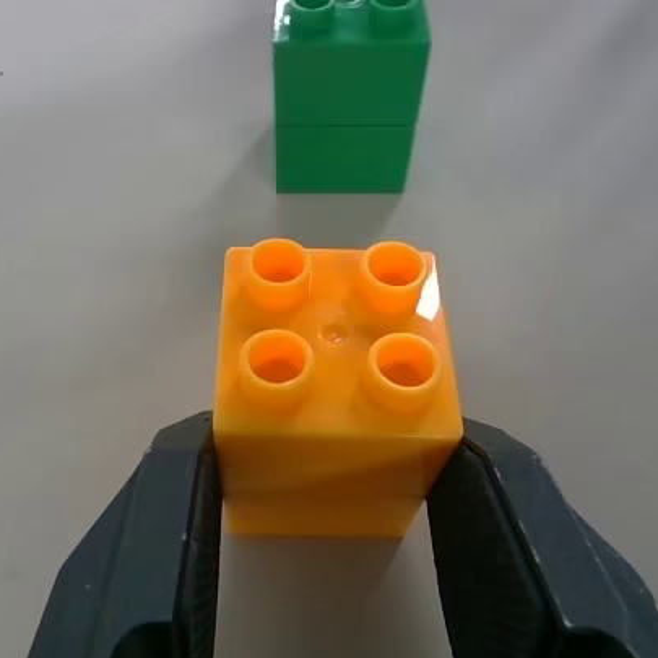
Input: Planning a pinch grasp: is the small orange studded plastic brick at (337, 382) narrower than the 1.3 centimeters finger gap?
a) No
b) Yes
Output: a
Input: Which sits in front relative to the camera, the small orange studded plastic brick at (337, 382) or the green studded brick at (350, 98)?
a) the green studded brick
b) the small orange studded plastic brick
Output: b
